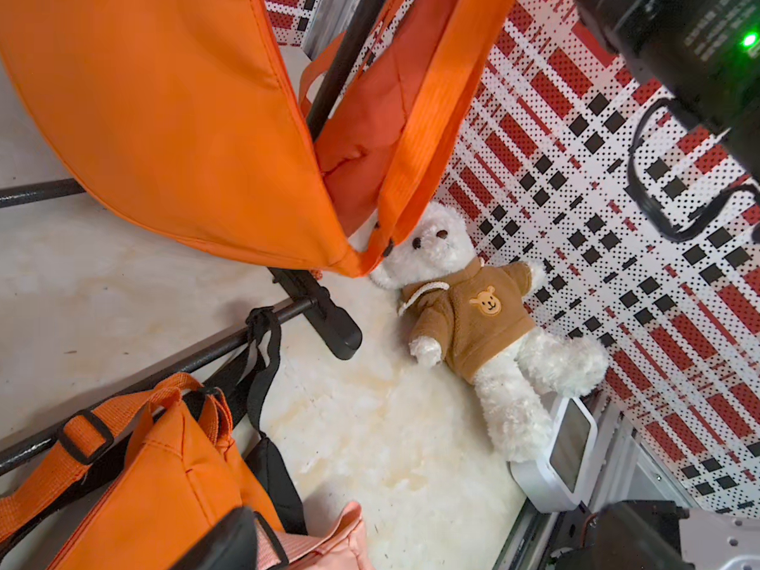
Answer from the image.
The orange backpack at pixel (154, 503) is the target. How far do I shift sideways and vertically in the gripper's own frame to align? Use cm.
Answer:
16.5 centimetres to the left, 13.9 centimetres down
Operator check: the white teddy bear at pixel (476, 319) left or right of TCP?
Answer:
Right
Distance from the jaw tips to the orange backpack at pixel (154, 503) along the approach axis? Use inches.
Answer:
4.5 inches
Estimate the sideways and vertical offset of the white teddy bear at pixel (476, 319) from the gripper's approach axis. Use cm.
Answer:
5.9 centimetres to the right, 16.3 centimetres down
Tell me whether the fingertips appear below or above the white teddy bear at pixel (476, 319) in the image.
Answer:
Below
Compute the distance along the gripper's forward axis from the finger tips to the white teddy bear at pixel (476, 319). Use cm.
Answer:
35.7 centimetres
